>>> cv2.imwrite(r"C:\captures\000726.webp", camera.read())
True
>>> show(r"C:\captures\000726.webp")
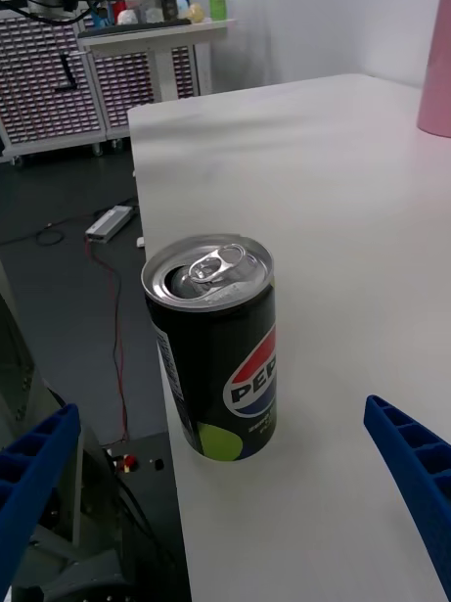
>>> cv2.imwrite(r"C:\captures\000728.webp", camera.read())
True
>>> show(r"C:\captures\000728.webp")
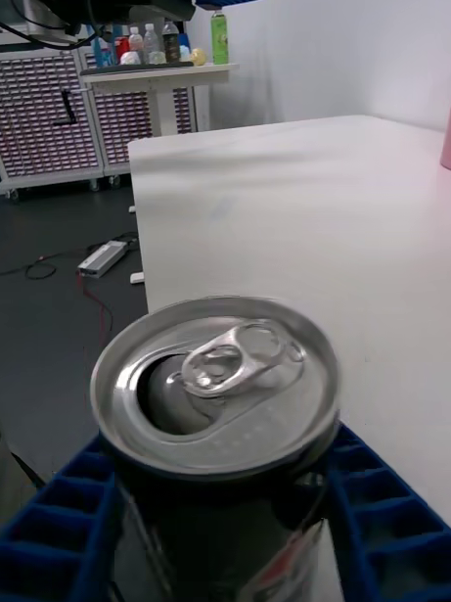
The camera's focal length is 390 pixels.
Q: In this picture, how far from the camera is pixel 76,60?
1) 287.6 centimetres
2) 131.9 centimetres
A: 1
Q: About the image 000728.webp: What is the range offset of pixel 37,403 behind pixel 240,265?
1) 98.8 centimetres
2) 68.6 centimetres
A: 1
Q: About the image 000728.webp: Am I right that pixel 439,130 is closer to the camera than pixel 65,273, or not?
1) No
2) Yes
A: 2
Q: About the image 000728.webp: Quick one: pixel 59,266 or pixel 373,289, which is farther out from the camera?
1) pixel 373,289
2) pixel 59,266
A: 2
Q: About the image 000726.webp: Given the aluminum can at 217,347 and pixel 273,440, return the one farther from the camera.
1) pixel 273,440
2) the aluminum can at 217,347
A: 1
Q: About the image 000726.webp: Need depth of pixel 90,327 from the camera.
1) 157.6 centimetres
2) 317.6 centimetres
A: 1
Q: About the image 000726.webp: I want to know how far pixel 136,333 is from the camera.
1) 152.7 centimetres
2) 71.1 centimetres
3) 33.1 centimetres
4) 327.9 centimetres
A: 1
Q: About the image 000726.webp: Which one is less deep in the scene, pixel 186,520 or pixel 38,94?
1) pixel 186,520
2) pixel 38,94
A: 1
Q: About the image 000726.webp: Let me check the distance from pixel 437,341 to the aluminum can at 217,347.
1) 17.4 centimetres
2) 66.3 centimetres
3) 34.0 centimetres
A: 1
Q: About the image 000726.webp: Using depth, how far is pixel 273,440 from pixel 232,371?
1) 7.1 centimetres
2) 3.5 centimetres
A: 1
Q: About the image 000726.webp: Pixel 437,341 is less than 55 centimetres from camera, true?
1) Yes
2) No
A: 1
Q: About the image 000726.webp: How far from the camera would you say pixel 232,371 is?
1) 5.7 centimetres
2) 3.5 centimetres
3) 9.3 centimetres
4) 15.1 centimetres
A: 4
